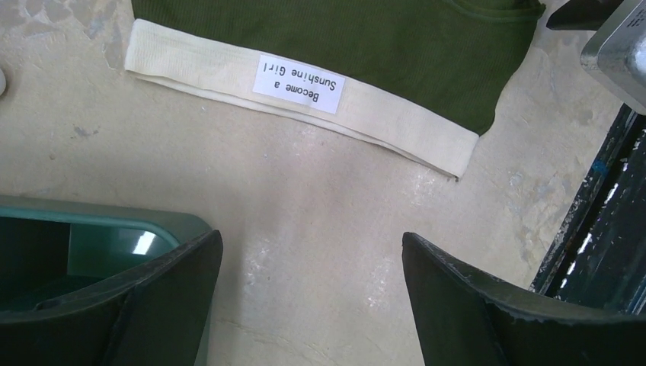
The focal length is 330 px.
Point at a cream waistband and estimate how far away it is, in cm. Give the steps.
Pixel: (228, 85)
Endpoints: (130, 42), (473, 149)
Span in the image = √((473 - 130)² + (149 - 42)²) = 359 px
Real span ≈ 26.4 cm
Depth = focal length × real span / span in the image = 330 × 26.4 / 359 = 24.3 cm
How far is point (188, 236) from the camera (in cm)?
18.8
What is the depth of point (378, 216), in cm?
25.8
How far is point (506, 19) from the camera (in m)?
0.250
